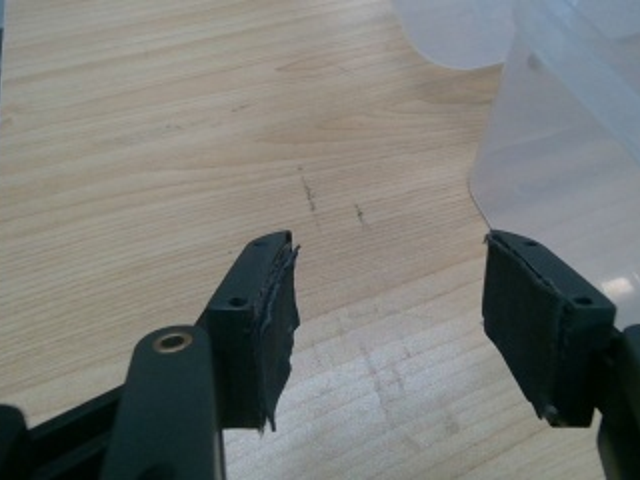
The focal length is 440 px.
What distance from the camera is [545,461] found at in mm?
152

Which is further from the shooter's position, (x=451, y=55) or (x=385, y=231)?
(x=451, y=55)

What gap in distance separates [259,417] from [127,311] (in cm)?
13.5

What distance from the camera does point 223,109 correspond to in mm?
253

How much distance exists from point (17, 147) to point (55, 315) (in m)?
0.111

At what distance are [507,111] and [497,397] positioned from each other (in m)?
0.112

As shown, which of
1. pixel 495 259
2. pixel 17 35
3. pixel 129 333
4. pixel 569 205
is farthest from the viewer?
pixel 17 35

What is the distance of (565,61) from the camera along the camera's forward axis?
12.4 centimetres

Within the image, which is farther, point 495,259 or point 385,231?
point 385,231

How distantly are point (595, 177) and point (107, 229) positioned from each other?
0.208 meters

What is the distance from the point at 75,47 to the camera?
0.950ft

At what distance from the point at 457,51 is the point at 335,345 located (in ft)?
0.646

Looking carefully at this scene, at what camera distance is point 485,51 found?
0.862ft

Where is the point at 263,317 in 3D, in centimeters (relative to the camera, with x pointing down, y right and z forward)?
(1.4, -1.0, 7.7)

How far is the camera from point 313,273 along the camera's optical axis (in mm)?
196

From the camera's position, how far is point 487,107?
24.5cm

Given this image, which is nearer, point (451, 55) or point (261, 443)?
point (261, 443)

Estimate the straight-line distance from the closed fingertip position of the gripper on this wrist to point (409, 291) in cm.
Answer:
8.1

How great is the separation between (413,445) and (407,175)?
127 mm

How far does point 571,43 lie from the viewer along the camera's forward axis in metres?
0.121

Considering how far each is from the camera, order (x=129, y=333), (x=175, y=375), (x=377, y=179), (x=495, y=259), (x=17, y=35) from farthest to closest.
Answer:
(x=17, y=35) → (x=377, y=179) → (x=129, y=333) → (x=495, y=259) → (x=175, y=375)

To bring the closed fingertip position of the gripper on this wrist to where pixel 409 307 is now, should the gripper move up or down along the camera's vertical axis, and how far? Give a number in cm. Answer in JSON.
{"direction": "down", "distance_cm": 2.2}

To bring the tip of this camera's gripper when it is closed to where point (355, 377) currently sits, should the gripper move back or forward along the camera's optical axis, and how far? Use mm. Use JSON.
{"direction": "forward", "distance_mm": 59}

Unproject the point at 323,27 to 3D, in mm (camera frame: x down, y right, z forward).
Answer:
(-143, 2, 290)

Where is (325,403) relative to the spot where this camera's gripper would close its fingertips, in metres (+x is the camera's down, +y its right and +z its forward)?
(0.056, -0.015, 0.055)

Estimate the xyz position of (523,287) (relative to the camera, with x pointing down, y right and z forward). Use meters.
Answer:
(0.009, 0.040, 0.083)

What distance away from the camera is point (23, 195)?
0.228 m
